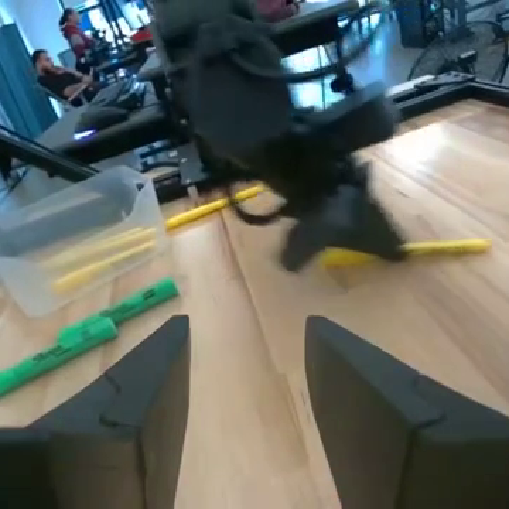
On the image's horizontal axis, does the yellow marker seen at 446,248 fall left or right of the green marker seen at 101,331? right
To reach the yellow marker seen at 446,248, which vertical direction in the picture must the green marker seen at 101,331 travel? up
